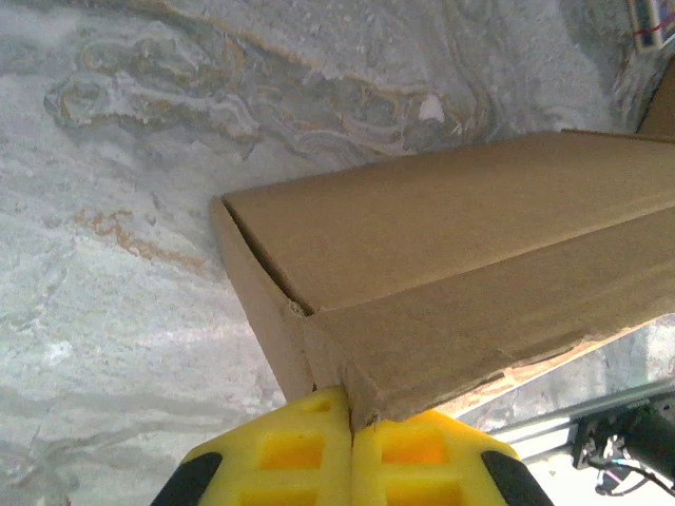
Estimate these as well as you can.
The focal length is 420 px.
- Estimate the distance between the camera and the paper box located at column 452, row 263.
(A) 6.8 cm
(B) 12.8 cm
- B
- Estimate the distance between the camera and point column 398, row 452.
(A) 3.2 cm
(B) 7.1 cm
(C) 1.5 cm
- B
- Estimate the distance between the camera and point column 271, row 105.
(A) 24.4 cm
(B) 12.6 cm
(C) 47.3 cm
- A
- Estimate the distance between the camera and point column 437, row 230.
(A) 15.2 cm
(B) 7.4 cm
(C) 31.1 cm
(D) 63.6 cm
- A
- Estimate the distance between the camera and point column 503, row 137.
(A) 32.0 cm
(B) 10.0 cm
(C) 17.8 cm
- A
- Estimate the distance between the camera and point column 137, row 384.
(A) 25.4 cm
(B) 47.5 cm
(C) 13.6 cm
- A
